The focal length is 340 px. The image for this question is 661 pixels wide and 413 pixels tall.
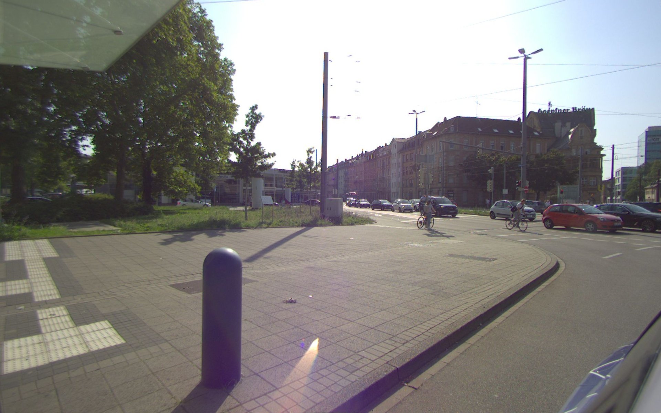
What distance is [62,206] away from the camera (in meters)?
19.5

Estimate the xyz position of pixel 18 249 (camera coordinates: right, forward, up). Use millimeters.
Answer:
(-7471, 8287, -1089)

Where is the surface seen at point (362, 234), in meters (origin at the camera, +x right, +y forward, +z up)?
(1.50, 13.99, -1.27)

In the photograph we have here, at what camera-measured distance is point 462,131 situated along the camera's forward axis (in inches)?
2846

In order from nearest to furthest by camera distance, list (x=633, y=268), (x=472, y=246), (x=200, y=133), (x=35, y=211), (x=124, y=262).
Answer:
(x=124, y=262)
(x=633, y=268)
(x=472, y=246)
(x=35, y=211)
(x=200, y=133)

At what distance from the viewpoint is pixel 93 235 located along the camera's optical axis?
10.8 meters

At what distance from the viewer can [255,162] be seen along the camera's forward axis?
706 inches

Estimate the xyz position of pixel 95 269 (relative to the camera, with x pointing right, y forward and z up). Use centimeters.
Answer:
(-447, 663, -125)

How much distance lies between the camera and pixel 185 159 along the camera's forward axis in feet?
82.7

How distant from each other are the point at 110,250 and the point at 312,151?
21.4 metres

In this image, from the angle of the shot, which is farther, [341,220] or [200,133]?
[200,133]

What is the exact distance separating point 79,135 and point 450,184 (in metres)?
65.2

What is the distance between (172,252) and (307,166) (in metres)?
20.7

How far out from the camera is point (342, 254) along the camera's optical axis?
9435 millimetres

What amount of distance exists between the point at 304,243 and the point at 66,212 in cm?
1617

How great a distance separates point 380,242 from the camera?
468 inches

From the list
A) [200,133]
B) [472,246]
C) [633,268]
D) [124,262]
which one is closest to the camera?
[124,262]

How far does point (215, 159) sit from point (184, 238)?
77.3 feet

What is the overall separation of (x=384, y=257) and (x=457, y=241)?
5153mm

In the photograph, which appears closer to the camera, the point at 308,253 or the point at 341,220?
the point at 308,253

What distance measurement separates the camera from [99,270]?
6608 millimetres

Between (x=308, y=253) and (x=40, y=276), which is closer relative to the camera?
(x=40, y=276)

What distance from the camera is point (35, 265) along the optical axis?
674 cm
